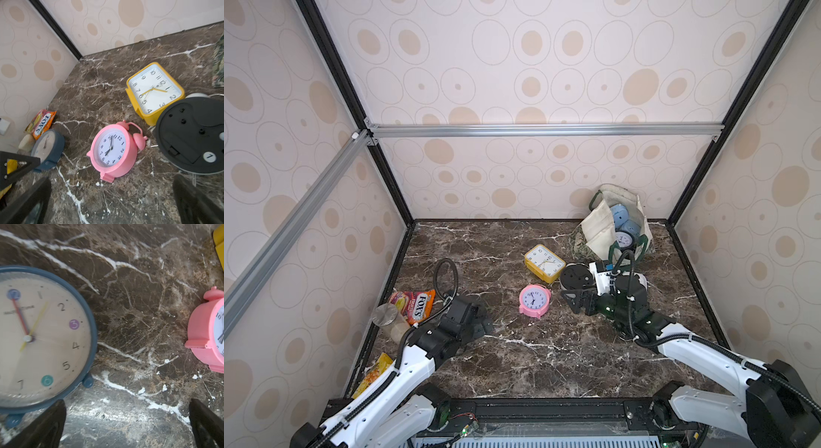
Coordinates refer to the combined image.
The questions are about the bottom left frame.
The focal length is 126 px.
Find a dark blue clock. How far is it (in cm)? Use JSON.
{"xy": [21, 338], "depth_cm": 11.7}
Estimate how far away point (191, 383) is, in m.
0.215
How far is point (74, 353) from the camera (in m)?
0.131
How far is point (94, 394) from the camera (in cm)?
16.4
